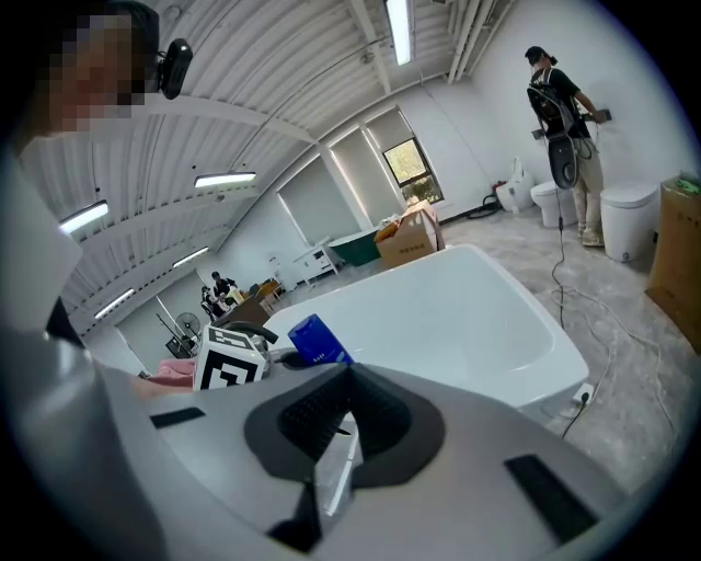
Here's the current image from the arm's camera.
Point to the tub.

[470, 319]

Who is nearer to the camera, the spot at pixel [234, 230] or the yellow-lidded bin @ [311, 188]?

yellow-lidded bin not found

